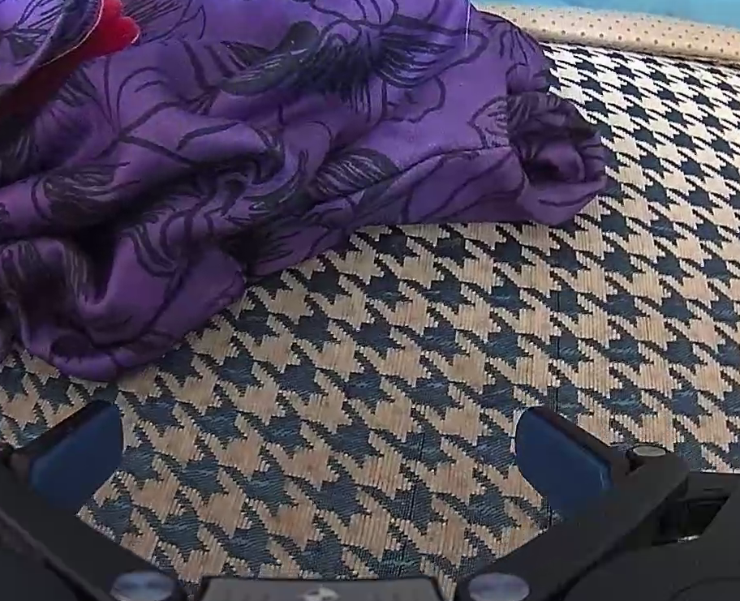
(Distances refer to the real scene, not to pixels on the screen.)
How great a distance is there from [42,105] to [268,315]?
0.120m

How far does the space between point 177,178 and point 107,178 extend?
2.4cm

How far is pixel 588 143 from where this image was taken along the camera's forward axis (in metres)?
0.255

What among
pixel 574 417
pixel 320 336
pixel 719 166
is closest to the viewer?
pixel 574 417

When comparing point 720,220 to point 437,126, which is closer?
point 437,126

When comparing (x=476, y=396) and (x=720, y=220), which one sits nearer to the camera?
(x=476, y=396)

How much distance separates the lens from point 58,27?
17.8cm

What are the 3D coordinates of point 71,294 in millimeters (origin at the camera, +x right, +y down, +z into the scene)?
(-100, -1, 186)

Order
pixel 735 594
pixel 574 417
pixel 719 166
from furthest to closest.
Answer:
pixel 719 166 > pixel 574 417 > pixel 735 594

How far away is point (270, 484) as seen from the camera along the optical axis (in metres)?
0.198

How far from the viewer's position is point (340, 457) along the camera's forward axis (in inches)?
8.02

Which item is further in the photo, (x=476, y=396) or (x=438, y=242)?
(x=438, y=242)

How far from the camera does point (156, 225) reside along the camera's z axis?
0.595ft

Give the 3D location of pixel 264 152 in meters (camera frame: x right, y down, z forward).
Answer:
(-0.032, -0.045, 0.178)

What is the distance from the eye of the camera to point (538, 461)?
0.406ft

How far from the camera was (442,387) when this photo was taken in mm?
219

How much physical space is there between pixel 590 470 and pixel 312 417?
0.422 feet

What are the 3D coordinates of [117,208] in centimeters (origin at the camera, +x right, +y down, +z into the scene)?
(-8.0, -2.9, 17.8)

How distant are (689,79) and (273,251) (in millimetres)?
286

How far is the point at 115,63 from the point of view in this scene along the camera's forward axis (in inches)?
7.06

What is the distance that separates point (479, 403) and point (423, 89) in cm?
11.9

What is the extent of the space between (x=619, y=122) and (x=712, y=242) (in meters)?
0.088

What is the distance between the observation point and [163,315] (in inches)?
7.90
